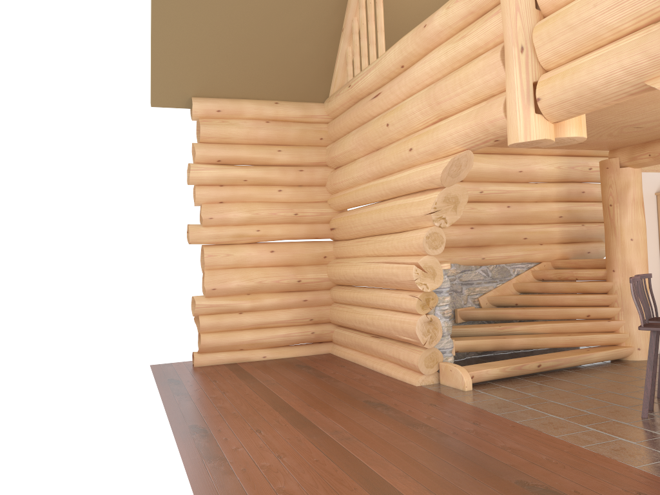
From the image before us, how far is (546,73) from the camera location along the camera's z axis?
196 inches

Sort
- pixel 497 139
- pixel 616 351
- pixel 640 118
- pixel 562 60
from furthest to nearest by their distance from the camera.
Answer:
pixel 616 351 > pixel 640 118 > pixel 497 139 > pixel 562 60

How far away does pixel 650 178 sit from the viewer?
28.2 feet

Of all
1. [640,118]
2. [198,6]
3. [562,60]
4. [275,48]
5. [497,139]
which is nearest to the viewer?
[562,60]

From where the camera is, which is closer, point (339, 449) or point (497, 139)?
point (339, 449)

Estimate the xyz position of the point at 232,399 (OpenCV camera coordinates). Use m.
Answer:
(-1.16, 1.83, 6.86)

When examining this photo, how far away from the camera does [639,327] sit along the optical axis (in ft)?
17.7

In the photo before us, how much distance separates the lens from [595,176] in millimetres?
9747

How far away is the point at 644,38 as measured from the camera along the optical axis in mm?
3970

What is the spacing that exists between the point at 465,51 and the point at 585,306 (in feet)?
14.9

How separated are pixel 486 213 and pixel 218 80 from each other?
480 cm

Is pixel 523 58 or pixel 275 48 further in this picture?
pixel 275 48

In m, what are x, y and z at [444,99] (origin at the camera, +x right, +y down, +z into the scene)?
(1.28, -1.66, 6.42)

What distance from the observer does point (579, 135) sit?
5.22m

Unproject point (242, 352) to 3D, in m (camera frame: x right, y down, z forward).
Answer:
(-1.45, 1.75, 9.47)

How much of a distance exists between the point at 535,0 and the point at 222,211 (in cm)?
580

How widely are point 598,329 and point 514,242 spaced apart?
1.82m

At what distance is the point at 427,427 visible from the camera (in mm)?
5414

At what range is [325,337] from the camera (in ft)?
32.7

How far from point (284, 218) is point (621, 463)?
6.57 meters

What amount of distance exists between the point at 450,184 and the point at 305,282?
3.86 meters

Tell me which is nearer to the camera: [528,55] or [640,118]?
[528,55]

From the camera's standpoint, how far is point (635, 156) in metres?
7.96
